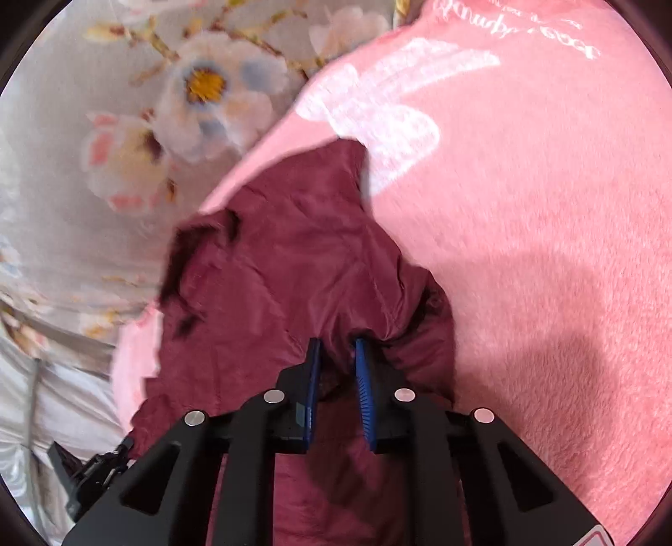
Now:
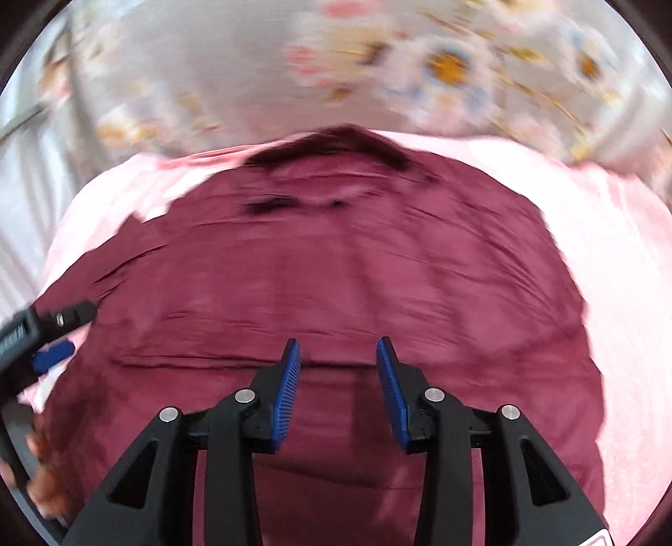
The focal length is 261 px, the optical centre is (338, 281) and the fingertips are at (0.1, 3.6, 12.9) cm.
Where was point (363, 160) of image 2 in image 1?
[208, 241]
